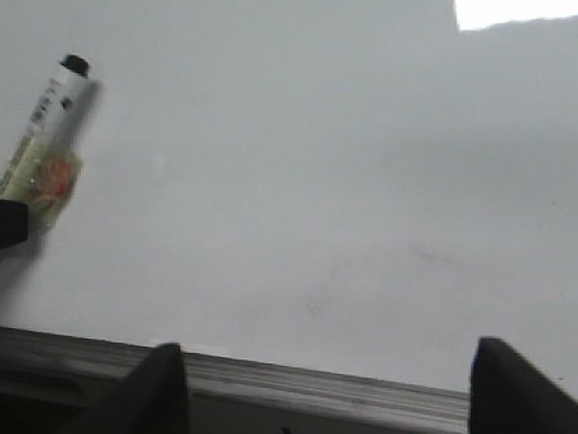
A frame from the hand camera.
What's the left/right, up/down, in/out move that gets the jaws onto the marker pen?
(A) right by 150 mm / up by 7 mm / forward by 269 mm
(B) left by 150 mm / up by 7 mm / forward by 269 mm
(B) left by 150 mm / up by 7 mm / forward by 269 mm
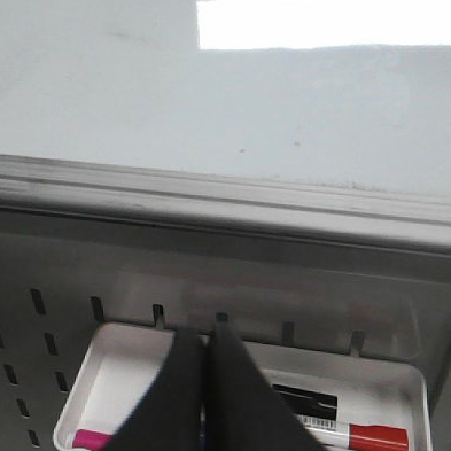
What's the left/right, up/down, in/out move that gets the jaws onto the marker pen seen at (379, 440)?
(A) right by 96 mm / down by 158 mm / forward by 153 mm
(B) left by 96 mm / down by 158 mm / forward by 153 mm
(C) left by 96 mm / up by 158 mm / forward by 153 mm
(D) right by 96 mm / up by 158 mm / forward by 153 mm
(A) right by 96 mm / down by 158 mm / forward by 153 mm
